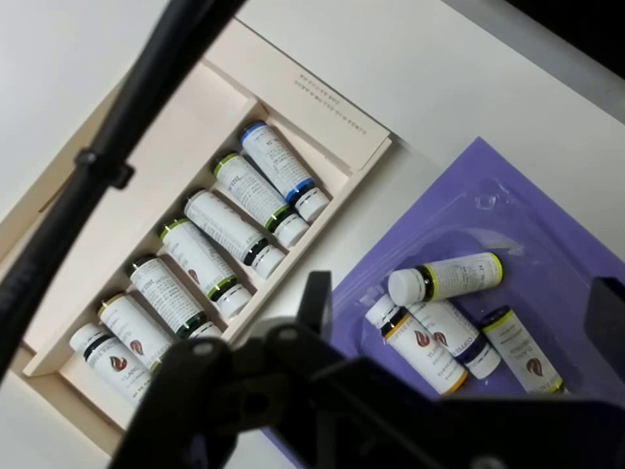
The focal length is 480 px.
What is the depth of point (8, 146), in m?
0.36
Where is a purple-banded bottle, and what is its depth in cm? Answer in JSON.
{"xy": [454, 336], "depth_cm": 31.1}
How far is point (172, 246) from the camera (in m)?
0.33
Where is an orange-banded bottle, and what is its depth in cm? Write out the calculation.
Location: (426, 351)
Edges: (374, 304), (458, 388)
Size in pixels = √((458 - 374)² + (388 - 304)²) = 119 px
True size ≈ 7.6 cm
Depth = focal length × true size / size in pixels = 480 × 7.6 / 119 = 30.7 cm
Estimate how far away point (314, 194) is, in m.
0.33
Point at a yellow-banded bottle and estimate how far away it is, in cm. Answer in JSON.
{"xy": [464, 277], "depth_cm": 30.3}
